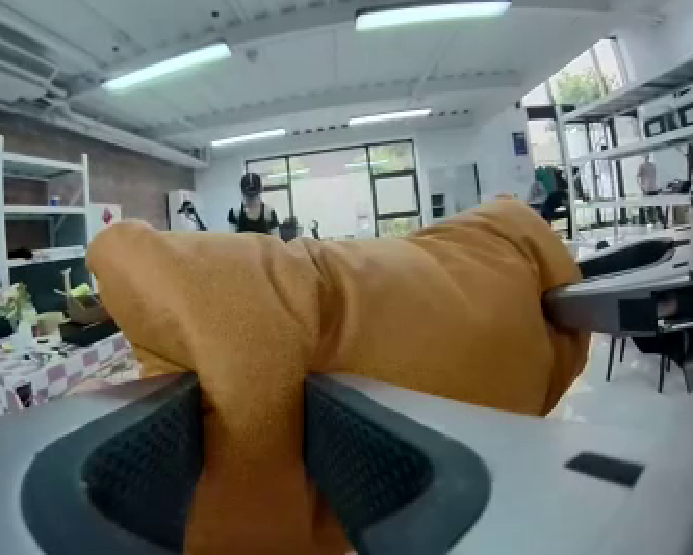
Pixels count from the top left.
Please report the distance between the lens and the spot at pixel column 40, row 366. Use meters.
Around 0.802 m.

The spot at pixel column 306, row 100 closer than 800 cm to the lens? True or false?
True.

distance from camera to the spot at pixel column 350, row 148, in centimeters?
Its depth is about 495.1 cm.

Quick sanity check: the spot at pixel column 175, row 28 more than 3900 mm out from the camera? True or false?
False.

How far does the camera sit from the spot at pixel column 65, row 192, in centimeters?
The depth is 219.3 cm.

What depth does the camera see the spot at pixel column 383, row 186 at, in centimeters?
The camera is 511.3 cm from the spot at pixel column 383, row 186.

